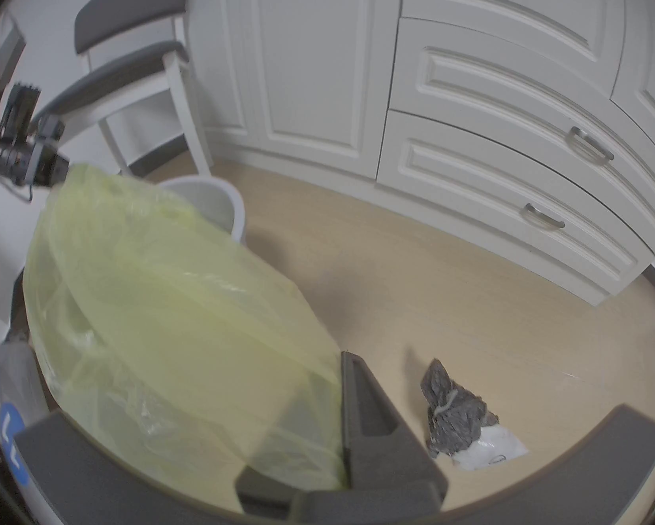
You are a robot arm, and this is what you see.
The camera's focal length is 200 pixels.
Give me the difference in range between pixel column 410, row 252 and pixel column 379, row 113, the first being farther. Tell me briefly. -> 10.1 centimeters more distance.
Tell me the distance from the camera to pixel column 342, row 65. Tell me briefly. -> About 30.7 centimeters.
How far away does pixel column 300, row 272 sit from the point where this was shot? Tell me briefly. -> Somewhere near 42.3 centimeters.
In the actual world, pixel column 509, row 219 is how far from pixel column 410, row 252? Tell me briefly. -> approx 24.6 centimeters
From this vantage point, how far off is pixel column 298, row 104? Tell me briefly. -> Close to 42.2 centimeters.
I'd like the distance from the camera to pixel column 497, row 140. Answer in a sentence. -> The depth is 26.4 centimeters.
